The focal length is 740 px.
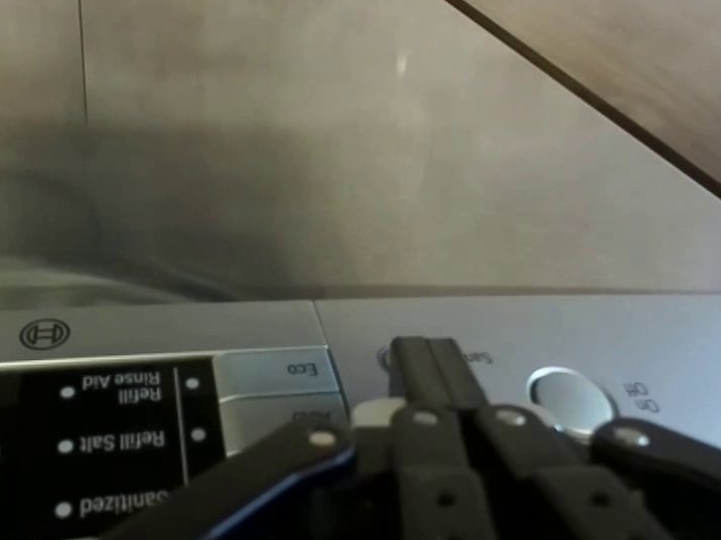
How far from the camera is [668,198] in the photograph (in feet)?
1.104

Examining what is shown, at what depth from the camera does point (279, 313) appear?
0.652 feet

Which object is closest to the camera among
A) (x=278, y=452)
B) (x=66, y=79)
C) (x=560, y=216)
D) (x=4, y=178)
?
(x=278, y=452)

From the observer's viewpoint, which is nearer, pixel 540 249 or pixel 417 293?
pixel 417 293

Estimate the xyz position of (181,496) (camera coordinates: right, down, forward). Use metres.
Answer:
(-0.025, 0.032, 0.102)

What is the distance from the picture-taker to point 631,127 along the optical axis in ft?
1.350

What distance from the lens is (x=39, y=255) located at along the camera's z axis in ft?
0.772

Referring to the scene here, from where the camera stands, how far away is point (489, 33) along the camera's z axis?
545 mm

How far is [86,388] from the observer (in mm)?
166

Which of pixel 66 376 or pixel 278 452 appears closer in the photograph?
pixel 278 452

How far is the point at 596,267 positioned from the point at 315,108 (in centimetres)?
17.4

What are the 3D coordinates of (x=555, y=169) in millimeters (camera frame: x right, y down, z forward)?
(89, -46, 350)

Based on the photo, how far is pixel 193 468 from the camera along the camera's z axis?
6.11 inches

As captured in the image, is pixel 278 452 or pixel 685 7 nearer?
pixel 278 452

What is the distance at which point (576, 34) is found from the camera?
1.863 ft

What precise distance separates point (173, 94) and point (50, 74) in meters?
0.141

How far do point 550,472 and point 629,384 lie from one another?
10.8 cm

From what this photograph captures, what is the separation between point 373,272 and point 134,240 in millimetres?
84

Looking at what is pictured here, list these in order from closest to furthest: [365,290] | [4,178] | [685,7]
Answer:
[365,290]
[4,178]
[685,7]

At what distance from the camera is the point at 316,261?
25.6cm

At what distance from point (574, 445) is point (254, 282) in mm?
134

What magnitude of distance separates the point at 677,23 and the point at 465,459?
62.4 centimetres

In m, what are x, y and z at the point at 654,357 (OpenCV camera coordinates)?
(0.082, 0.025, 0.216)
